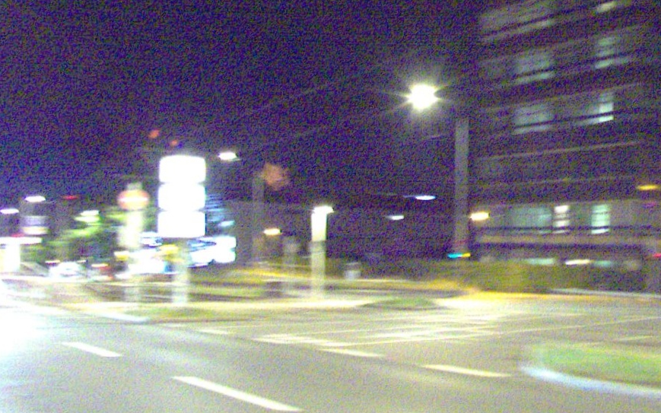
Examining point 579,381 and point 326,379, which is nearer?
point 579,381

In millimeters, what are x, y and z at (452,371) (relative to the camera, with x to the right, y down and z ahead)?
(1634, 2170, 10076)

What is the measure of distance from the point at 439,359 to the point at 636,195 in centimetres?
4139

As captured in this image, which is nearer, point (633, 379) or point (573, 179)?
point (633, 379)

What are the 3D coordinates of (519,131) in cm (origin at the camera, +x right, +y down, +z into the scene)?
(1437, -565, 5706)

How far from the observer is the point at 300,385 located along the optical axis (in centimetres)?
929

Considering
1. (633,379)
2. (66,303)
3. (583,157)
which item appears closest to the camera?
(633,379)

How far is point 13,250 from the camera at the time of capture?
48.0 metres

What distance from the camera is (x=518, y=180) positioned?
56.5m

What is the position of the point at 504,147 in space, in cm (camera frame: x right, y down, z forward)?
(1347, -448, 5787)

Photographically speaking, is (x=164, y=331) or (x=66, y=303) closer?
(x=164, y=331)

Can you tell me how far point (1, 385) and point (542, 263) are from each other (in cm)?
5099

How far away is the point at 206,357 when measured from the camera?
42.0 ft

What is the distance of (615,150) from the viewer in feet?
163

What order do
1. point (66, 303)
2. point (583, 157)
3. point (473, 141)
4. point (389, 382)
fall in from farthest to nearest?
1. point (473, 141)
2. point (583, 157)
3. point (66, 303)
4. point (389, 382)

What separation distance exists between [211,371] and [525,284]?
135ft

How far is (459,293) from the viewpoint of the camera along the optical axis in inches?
1802

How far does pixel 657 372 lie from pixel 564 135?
48557 millimetres

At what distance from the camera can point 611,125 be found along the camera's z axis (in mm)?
50569

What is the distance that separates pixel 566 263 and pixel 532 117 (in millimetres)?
11165

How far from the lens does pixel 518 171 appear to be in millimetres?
58082

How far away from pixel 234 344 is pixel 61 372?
4.29 meters

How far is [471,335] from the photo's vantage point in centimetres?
1679
